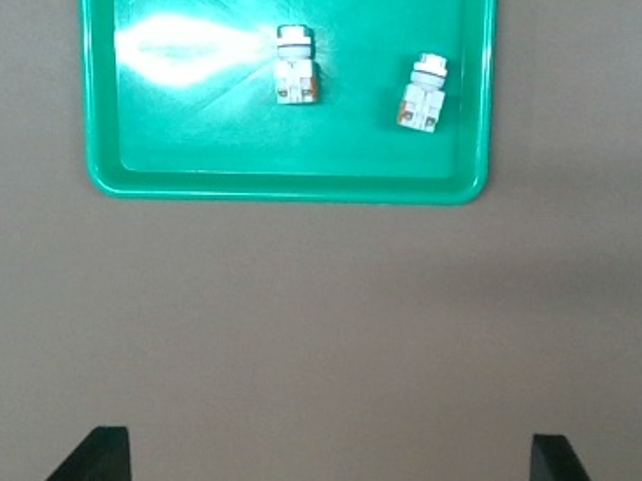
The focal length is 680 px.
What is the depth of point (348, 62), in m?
0.580
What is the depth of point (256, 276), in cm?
61.1
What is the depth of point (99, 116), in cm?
57.1
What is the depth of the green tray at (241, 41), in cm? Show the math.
Physical size ≈ 33.6 cm
Edge pixels: (85, 38), (492, 47)
Size in pixels = sqrt((492 - 85)^2 + (47 - 38)^2) = 407 px
Depth = focal length * physical size / size in pixels = 680 * 33.6 / 407 = 56.1 cm
